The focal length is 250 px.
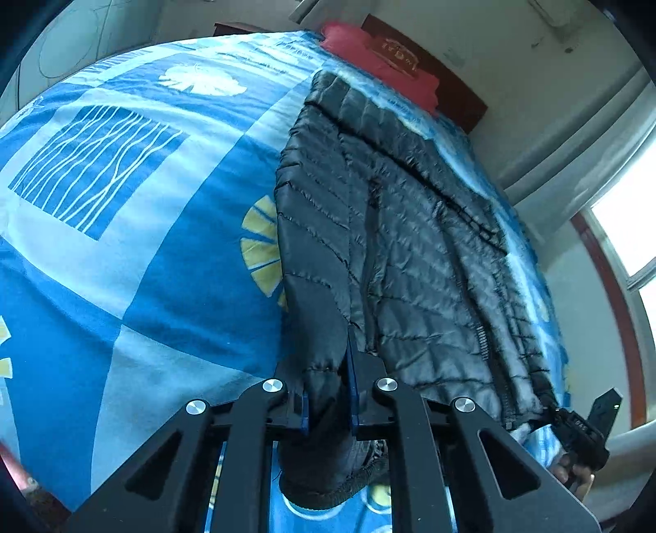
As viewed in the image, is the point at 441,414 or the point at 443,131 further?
the point at 443,131

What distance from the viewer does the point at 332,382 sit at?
0.093m

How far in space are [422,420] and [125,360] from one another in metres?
0.137

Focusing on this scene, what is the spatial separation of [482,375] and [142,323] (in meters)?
0.303

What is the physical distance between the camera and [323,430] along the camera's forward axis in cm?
8.4

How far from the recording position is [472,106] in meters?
1.369

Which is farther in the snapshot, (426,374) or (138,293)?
(426,374)

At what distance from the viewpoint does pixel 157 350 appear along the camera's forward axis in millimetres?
105

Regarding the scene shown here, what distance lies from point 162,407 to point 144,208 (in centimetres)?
13.1

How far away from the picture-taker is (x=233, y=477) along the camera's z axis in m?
0.040

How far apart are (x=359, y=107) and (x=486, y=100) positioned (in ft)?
6.100

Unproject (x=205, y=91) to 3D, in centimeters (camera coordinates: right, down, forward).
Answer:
(-16.4, -23.8, 23.0)

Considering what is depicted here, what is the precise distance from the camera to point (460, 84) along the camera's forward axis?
49.71 inches

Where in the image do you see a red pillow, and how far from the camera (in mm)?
[381, 62], 1008 mm

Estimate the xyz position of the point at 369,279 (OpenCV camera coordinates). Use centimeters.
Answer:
(3.1, 0.4, 20.7)

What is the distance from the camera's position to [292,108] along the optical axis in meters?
0.313

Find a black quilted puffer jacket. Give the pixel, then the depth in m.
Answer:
[410, 246], 0.264 m

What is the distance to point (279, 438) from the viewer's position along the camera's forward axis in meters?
0.064

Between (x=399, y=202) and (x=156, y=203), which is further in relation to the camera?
(x=399, y=202)
